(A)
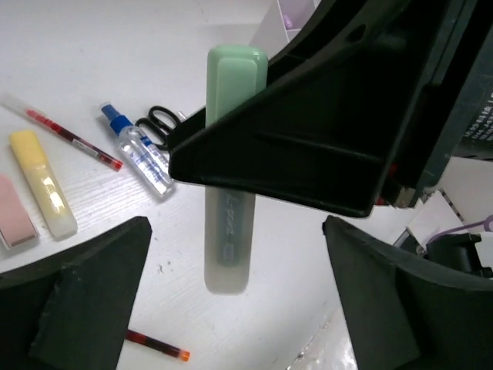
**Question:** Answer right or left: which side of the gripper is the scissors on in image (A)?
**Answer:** left

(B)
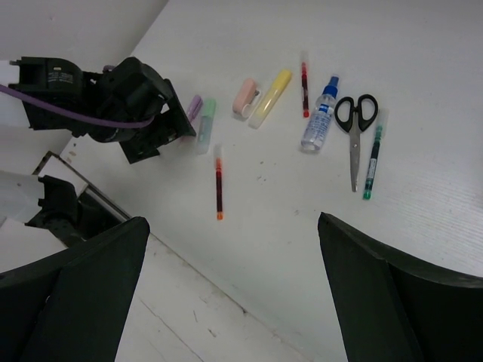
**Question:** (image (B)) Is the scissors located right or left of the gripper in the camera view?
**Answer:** right

